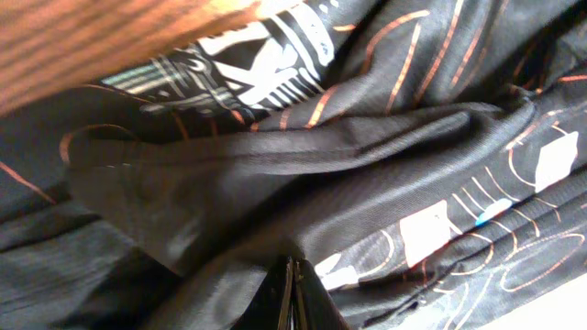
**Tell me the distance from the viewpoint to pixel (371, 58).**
8.1 cm

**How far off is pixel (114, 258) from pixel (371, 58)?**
10.4 cm

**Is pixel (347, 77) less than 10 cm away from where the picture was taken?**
yes

